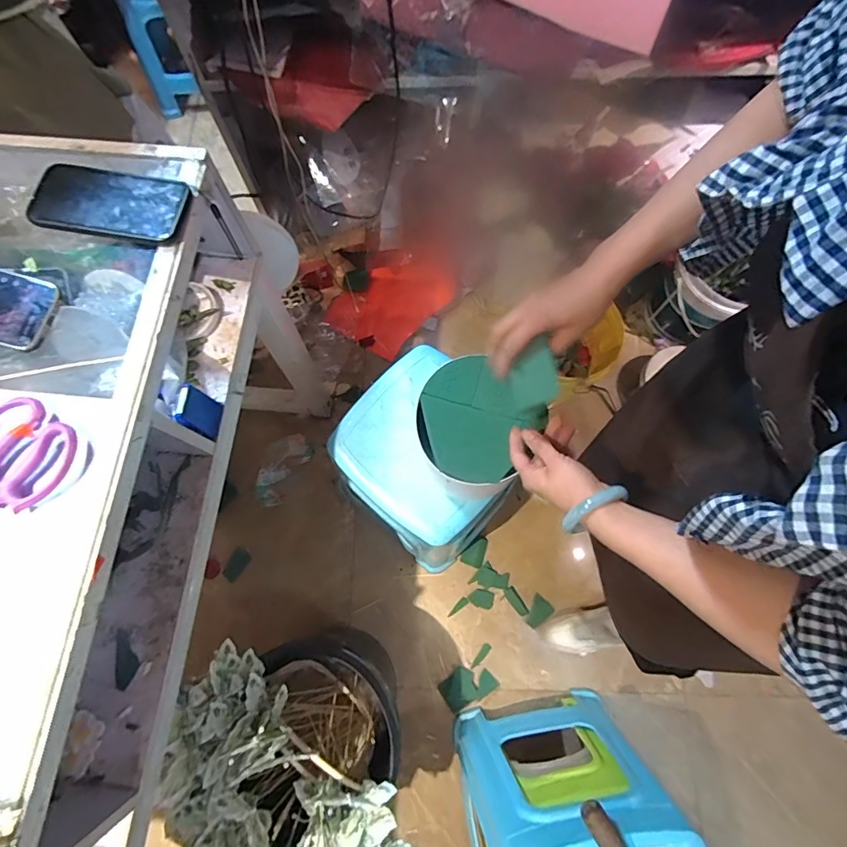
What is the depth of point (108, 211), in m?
0.466
